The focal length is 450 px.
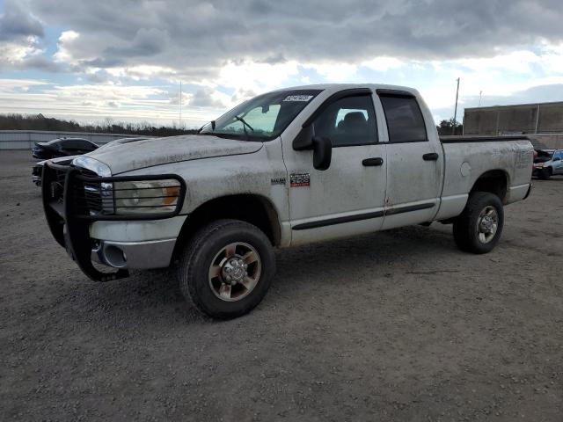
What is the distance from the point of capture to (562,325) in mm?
3635

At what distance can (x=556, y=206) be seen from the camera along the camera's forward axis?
10.1 meters

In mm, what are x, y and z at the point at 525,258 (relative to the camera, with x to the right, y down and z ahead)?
(3016, 581, 5566)

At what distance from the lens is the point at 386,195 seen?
458cm

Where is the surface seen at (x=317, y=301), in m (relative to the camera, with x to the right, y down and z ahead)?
(0.33, 0.84, 4.17)

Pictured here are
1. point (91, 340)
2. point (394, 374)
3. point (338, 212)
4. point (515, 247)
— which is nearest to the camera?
point (394, 374)

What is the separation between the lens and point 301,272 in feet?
16.6

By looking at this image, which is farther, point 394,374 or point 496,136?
point 496,136

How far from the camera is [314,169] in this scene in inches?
159

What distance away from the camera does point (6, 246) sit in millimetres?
6289

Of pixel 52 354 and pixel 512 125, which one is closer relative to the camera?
pixel 52 354

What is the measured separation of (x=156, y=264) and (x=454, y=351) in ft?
7.45

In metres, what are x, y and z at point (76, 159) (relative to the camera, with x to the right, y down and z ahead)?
(-1.73, -0.43, 3.79)

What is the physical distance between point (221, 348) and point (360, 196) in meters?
1.98

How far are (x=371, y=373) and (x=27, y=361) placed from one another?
7.81 feet

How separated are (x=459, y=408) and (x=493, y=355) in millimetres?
746

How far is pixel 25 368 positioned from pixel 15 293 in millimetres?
1689

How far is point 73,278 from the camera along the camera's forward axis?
493cm

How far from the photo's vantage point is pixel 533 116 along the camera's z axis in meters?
54.6

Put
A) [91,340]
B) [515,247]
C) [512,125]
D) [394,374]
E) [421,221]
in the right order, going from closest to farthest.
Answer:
[394,374] < [91,340] < [421,221] < [515,247] < [512,125]

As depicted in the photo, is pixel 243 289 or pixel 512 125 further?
pixel 512 125

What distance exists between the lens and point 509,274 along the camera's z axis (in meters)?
4.91

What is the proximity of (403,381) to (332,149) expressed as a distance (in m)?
2.14
